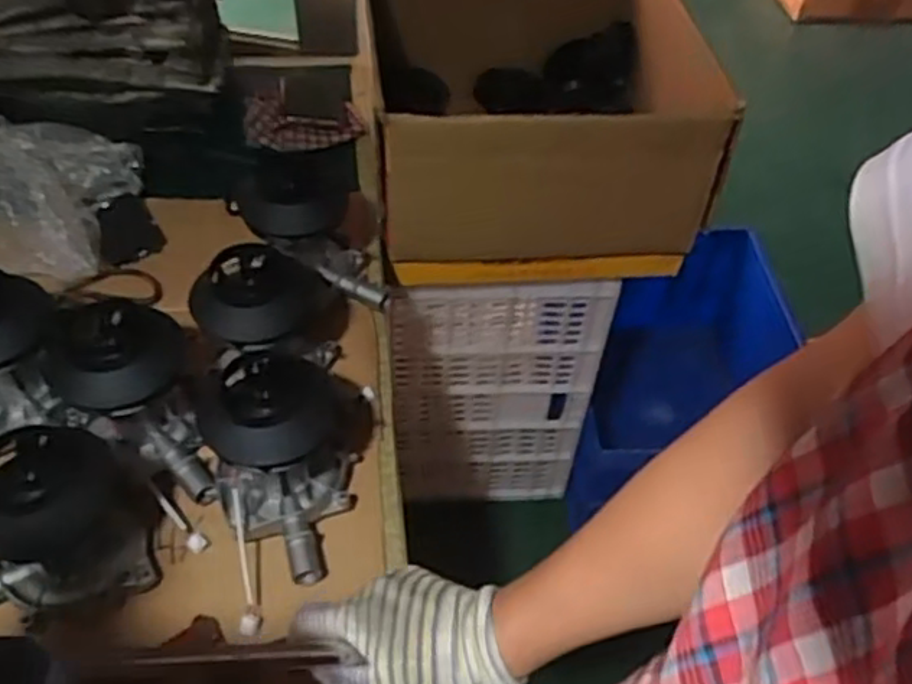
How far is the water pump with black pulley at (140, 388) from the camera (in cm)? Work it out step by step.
Opposite edges: (41, 361), (216, 484)
Actual span ≈ 18.2 cm
Span in the image = √((216 - 41)² + (484 - 361)²) = 214 px
Focal length ≈ 840 px
Distance = focal length · actual span / span in the image = 840 · 18.2 / 214 = 71.4 cm
